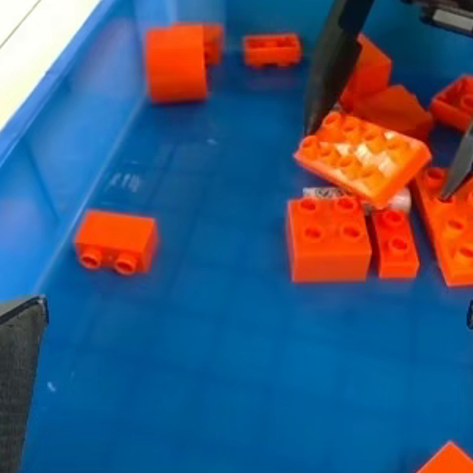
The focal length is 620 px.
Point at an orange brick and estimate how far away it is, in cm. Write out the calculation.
Pixel: (325, 229)
Endpoints: (329, 199), (329, 281)
Size in pixels = 281 − 199 = 82 px
Actual size ≈ 3.4 cm
Depth = focal length × actual size ÷ size in pixels = 620 × 3.4 ÷ 82 = 25.7 cm
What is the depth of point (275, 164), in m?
0.295
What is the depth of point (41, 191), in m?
0.247
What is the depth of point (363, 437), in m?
0.207
